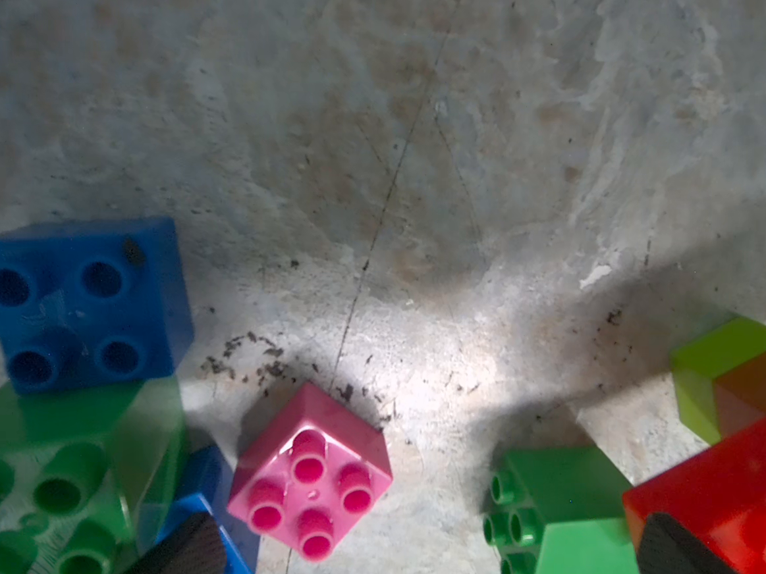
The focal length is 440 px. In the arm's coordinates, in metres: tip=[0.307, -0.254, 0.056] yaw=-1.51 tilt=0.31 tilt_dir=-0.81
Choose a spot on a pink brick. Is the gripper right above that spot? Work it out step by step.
Pink brick: at (310, 478)
Where the gripper would land: (392, 397)
Offset right in the image ~ -0.026 m
Offset up in the image ~ -0.006 m
Image right, in the arm's axes = (cos(yaw), sin(yaw)) = (cos(-1.51), sin(-1.51)) = (0.061, -0.998)
Image up, in the arm's axes = (-sin(yaw), cos(yaw)) = (0.998, 0.061)
Move = offset right * image right + offset up * image up = -0.026 * (0.061, -0.998) + (-0.006) * (0.998, 0.061) = (-0.008, 0.026) m
New position = tip + move = (0.307, -0.254) + (-0.008, 0.026) = (0.299, -0.228) m
Length of the move = sqrt((-0.008)**2 + 0.026**2) = 0.027 m
Lined up (within 0.02 m)? 0.027 >= 0.02, so no
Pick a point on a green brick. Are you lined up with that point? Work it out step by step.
Green brick: at (561, 529)
Where the gripper would land: (392, 397)
Offset right in the image ~ 0.044 m
Offset up in the image ~ -0.029 m
Image right, in the arm's axes = (cos(yaw), sin(yaw)) = (cos(-1.51), sin(-1.51)) = (0.061, -0.998)
Image up, in the arm's axes = (-sin(yaw), cos(yaw)) = (0.998, 0.061)
Move = offset right * image right + offset up * image up = 0.044 * (0.061, -0.998) + (-0.029) * (0.998, 0.061) = (-0.026, -0.046) m
New position = tip + move = (0.307, -0.254) + (-0.026, -0.046) = (0.281, -0.300) m
Length of the move = sqrt((-0.026)**2 + (-0.046)**2) = 0.053 m
Lined up (within 0.02 m)? 0.053 >= 0.02, so no
